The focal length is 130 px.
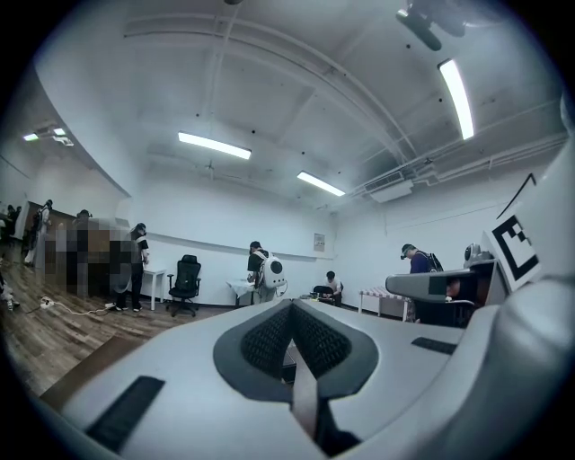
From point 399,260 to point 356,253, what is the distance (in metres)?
1.331

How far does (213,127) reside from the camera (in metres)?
2.097

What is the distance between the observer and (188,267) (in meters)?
2.598

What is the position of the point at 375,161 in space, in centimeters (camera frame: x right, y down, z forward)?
(201.2, -166.1, 269.9)

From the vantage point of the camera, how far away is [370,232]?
12.011ft

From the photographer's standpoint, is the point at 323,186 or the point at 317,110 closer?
the point at 317,110

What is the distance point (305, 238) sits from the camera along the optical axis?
4.301 m

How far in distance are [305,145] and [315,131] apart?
0.384 m

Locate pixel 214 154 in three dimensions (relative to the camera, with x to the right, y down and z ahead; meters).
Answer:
(-1.819, -1.825, 2.743)

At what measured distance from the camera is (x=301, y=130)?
225.7 cm

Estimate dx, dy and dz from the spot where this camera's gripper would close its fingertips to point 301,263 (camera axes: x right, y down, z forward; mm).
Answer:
(324, 950, 4031)

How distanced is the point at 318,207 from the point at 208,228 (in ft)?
11.110

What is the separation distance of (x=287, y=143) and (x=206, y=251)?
3.089 meters

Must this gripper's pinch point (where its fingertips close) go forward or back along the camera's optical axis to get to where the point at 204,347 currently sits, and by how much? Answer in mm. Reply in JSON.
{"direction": "back", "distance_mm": 33}

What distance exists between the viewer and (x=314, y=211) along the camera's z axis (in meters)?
4.681

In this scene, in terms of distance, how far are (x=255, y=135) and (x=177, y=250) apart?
3117 millimetres

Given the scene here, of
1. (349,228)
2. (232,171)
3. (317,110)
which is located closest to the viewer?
(317,110)

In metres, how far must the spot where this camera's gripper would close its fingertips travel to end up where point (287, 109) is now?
2.756

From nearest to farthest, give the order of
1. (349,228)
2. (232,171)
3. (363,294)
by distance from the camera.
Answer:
1. (363,294)
2. (232,171)
3. (349,228)

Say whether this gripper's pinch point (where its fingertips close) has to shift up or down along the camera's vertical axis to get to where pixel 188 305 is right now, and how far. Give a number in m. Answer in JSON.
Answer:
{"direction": "down", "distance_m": 1.638}

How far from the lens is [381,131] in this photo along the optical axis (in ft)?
6.069

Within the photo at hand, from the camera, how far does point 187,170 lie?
2.964 meters

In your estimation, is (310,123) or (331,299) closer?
(310,123)

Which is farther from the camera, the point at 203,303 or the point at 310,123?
the point at 203,303

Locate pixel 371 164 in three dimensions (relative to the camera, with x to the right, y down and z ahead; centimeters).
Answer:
(196.3, -162.3, 283.5)

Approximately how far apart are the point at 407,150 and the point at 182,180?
5.415 metres

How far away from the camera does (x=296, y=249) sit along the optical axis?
4.094m
